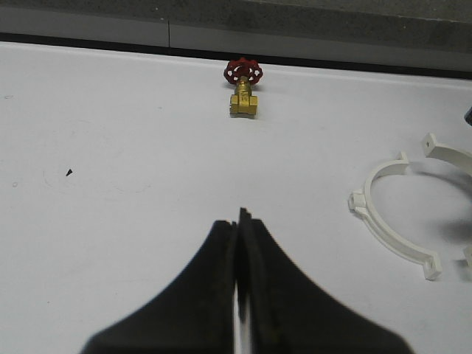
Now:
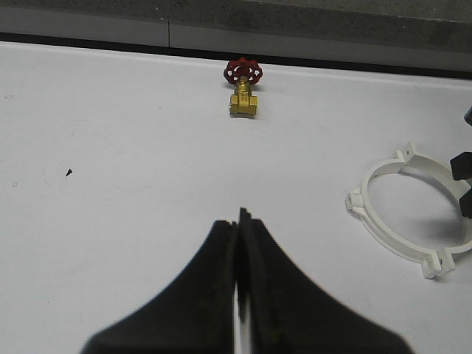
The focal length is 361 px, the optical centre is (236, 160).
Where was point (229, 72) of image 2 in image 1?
[229, 72]
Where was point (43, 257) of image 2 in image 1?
[42, 258]
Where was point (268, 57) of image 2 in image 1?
[268, 57]
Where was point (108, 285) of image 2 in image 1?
[108, 286]
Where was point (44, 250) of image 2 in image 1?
[44, 251]
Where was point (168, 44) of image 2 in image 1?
[168, 44]
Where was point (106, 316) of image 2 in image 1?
[106, 317]
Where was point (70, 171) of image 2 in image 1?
[70, 171]
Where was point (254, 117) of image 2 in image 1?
[254, 117]
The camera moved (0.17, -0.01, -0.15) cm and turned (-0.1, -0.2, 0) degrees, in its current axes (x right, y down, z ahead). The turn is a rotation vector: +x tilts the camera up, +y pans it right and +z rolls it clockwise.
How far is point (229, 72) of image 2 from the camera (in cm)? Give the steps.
Same point in image 1: (229, 72)
Lens distortion: small
With the camera's turn undone = (229, 72) rotated by (0.1, 0.2, 0) degrees = (230, 71)
Shift in x = 230 - 229 = 1 px, too small to triangulate
Estimated depth ≈ 50.1 cm
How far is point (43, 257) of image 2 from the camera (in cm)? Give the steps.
Same point in image 1: (42, 258)
Lens distortion: small
With the camera's turn undone = (42, 258) rotated by (0.1, 0.2, 0) degrees = (44, 257)
Shift in x = 44 - 43 = 1 px, too small to triangulate
Estimated depth ≈ 32.1 cm
